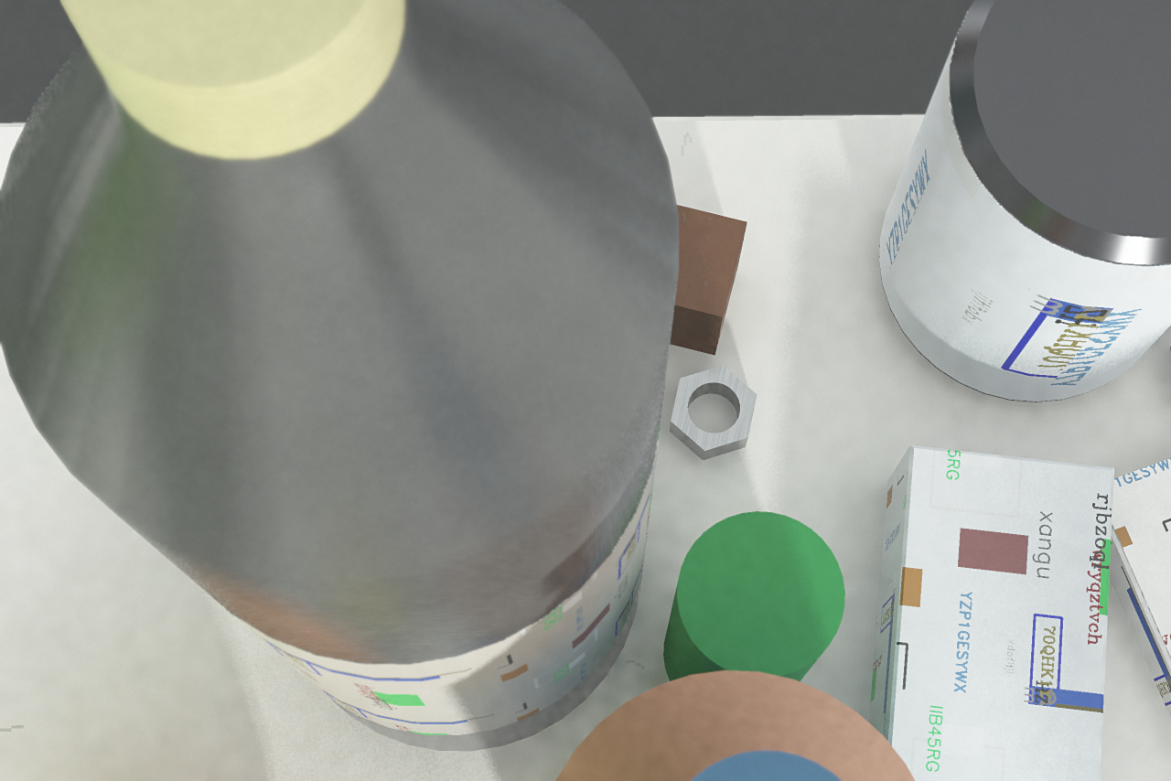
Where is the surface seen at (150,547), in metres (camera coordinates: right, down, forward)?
(-0.106, 0.038, 0.472)

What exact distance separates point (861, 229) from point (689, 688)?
0.664ft

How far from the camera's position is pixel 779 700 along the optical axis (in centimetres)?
31.4

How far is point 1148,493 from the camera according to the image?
45.7 cm

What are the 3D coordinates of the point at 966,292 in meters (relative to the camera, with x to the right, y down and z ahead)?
(0.085, -0.022, 0.428)

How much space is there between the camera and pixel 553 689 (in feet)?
1.307

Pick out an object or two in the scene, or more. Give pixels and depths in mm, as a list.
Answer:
- nut (724, 388): 474 mm

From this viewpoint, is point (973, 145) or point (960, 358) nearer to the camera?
point (973, 145)

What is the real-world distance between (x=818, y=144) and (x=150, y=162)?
32.7 cm

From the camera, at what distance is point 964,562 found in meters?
0.431

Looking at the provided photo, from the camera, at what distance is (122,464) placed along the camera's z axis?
0.229m

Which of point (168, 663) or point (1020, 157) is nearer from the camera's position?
point (1020, 157)

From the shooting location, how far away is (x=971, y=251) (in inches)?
16.13

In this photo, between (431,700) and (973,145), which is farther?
(973,145)

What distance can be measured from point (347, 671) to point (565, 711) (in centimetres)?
13.6

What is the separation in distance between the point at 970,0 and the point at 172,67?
111.4 cm

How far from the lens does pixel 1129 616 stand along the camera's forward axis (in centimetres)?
46.3

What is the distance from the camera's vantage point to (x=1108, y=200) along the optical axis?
0.377m
